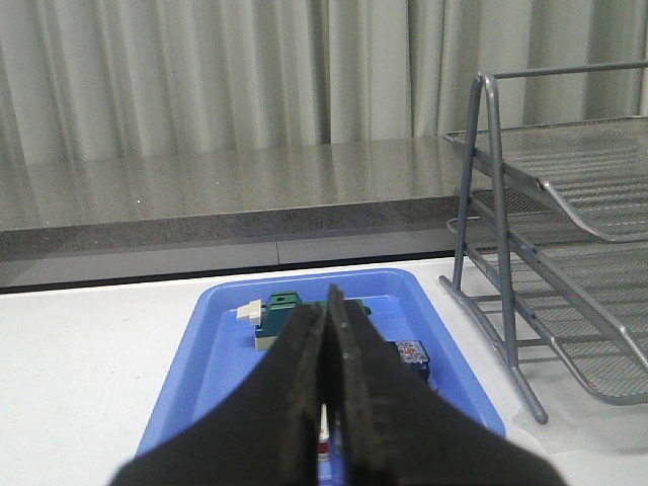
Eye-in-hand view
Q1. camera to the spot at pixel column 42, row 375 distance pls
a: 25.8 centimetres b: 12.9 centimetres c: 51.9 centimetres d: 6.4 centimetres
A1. c

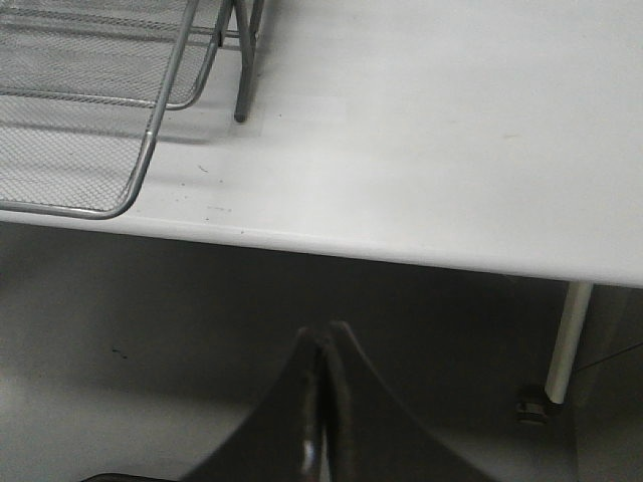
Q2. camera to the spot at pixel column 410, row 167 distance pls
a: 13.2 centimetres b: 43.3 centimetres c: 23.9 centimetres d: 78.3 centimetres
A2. b

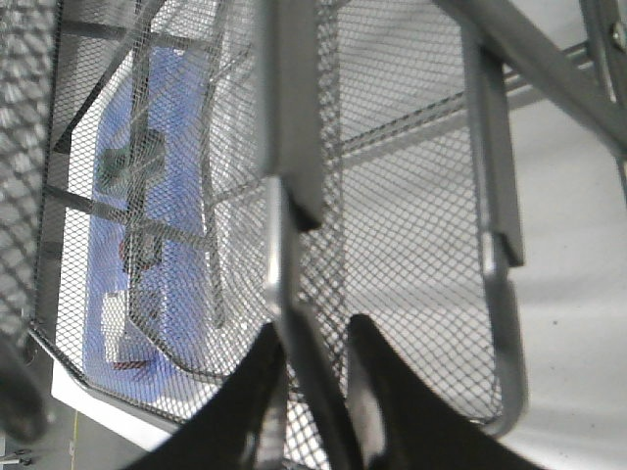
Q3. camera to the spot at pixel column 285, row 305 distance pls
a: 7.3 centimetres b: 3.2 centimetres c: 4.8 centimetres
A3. a

